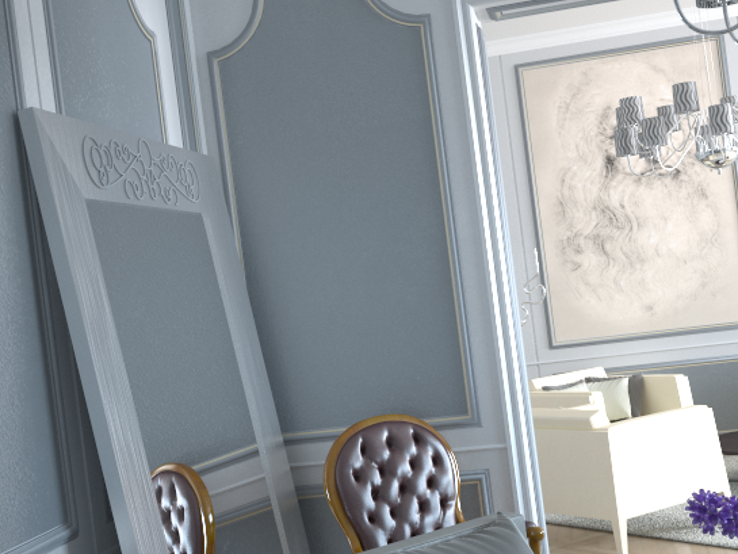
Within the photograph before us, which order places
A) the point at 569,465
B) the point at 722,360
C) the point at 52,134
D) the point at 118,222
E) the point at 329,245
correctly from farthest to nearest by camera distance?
the point at 722,360 → the point at 569,465 → the point at 329,245 → the point at 118,222 → the point at 52,134

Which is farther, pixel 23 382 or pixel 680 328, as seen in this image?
pixel 680 328

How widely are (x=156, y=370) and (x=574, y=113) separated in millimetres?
4981

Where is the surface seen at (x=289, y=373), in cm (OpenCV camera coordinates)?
(-29, 35, 431)

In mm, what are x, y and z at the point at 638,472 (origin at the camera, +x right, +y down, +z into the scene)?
(1151, 834, 5152)

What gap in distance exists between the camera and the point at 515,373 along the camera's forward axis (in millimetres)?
4171

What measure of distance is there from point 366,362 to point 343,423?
235 mm

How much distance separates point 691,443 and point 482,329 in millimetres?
1659

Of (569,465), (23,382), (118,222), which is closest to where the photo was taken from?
(23,382)

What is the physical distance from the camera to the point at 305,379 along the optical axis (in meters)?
4.30

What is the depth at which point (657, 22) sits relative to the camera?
759 centimetres

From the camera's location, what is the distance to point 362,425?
400 cm

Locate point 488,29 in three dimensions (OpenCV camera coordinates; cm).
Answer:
(72, -150, 733)

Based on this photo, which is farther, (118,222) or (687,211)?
(687,211)

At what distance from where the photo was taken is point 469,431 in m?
4.19

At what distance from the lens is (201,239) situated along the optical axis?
3934 mm

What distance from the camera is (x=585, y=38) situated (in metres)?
7.67

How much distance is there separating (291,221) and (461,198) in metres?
0.61

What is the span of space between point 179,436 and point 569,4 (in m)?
2.14

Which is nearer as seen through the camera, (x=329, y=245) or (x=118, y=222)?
(x=118, y=222)

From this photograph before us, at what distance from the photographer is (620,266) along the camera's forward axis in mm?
7655

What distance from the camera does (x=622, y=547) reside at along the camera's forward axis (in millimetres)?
5037

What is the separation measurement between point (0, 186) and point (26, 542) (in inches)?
32.3
